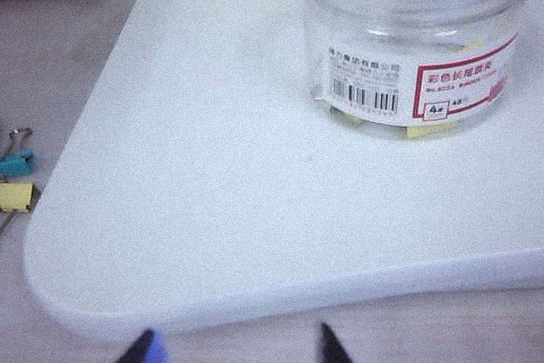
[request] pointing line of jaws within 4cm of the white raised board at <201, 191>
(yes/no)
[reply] no
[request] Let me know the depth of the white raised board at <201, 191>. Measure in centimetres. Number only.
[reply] 22.2
